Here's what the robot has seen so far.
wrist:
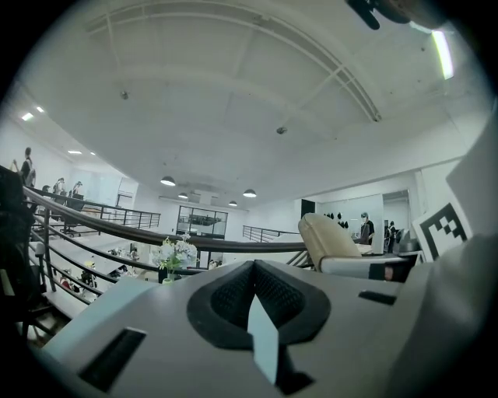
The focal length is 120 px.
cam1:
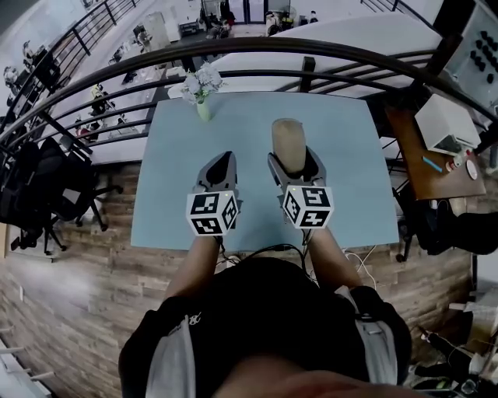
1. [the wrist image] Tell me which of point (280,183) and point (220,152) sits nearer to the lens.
Closer: point (220,152)
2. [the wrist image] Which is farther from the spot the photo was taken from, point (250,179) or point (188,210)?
Point (188,210) is the more distant one.
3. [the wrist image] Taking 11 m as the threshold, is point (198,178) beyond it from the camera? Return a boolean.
false
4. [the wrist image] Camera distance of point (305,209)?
The camera is 4.09 m from point (305,209).
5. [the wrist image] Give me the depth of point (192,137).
Approximately 2.90 m.
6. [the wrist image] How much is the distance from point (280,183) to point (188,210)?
Approximately 5.08 m.
